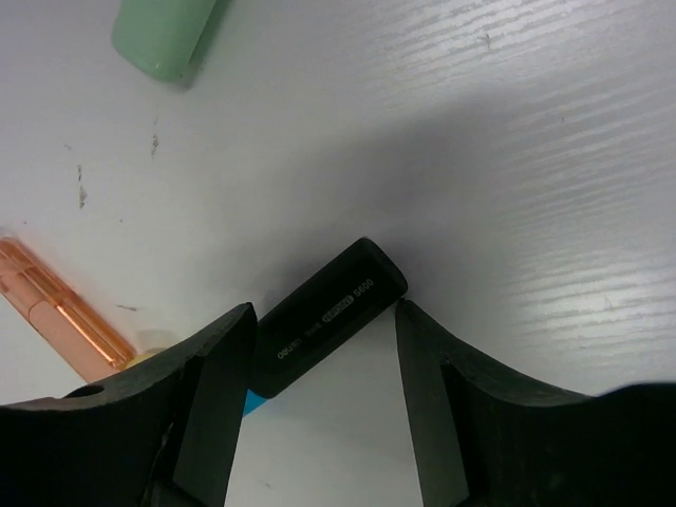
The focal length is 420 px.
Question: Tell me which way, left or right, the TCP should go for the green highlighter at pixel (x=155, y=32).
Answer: left

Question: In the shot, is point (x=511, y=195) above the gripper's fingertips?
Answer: yes

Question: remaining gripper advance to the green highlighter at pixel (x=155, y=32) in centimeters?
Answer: 5.2 centimetres

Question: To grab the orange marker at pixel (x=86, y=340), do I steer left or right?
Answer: left

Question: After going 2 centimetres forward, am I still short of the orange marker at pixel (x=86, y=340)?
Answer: no

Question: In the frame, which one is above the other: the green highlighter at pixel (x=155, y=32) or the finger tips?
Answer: the green highlighter at pixel (x=155, y=32)

